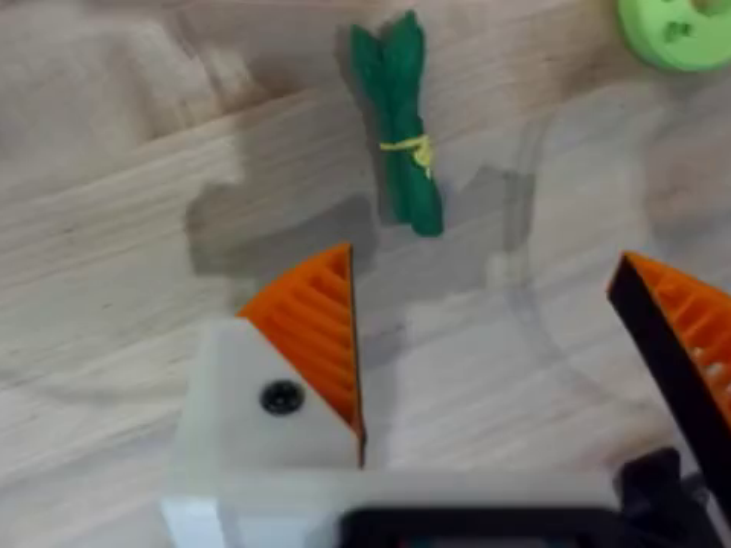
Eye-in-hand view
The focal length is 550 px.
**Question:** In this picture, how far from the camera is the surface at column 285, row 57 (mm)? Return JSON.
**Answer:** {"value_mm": 267}

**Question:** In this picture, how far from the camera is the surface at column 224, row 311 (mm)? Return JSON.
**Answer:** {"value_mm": 291}

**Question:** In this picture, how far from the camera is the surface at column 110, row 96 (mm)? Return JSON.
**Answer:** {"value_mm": 253}

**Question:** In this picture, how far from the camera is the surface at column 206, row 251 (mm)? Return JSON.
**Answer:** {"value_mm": 281}

